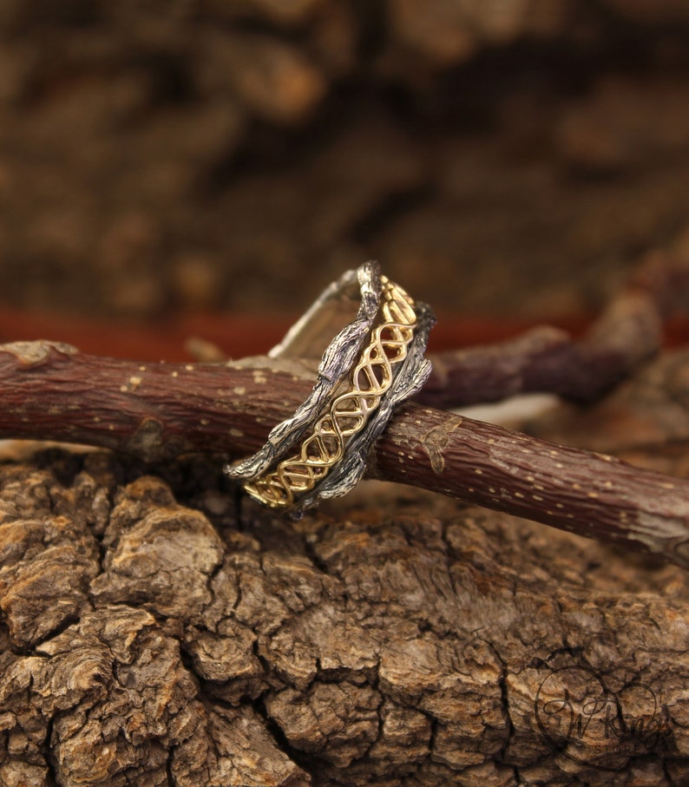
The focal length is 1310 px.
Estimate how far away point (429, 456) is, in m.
0.105
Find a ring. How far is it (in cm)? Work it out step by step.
Position in the image: (341, 390)
Edge pixels: (278, 507), (398, 286)
Size in the image = sqrt((398 - 278)^2 + (507 - 286)^2) = 251 px
Physical size ≈ 2.0 cm
Depth = focal length * physical size / size in the image = 1310 * 2.0 / 251 = 10.4 cm
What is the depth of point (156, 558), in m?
0.105
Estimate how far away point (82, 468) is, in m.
0.115
